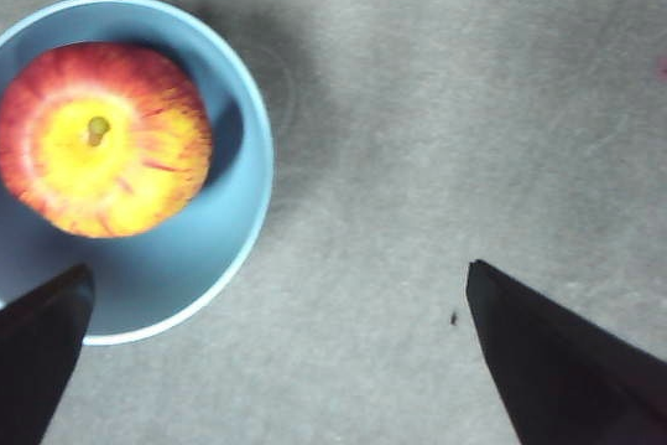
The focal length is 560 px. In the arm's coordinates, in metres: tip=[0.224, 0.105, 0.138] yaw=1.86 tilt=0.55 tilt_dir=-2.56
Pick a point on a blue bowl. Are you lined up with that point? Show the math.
Blue bowl: at (201, 288)
Going straight down, the gripper lands at: (327, 256)
Error right in the image ≈ -0.039 m
Error up in the image ≈ -0.009 m
Image right, in the arm's axes = (cos(yaw), sin(yaw)) = (cos(1.86), sin(1.86)) = (-0.285, 0.958)
Image up, in the arm's axes = (-sin(yaw), cos(yaw)) = (-0.958, -0.285)
Move = error right × image right + error up × image up = -0.039 × (-0.285, 0.958) + (-0.009) × (-0.958, -0.285) = (0.020, -0.035) m
Goal = tip + move = (0.224, 0.105) + (0.020, -0.035) = (0.244, 0.070) m
Distance to move = √(0.020² + (-0.035)²) = 0.040 m
Lined up (within 0.02 m)? 0.040 ≥ 0.02, so no
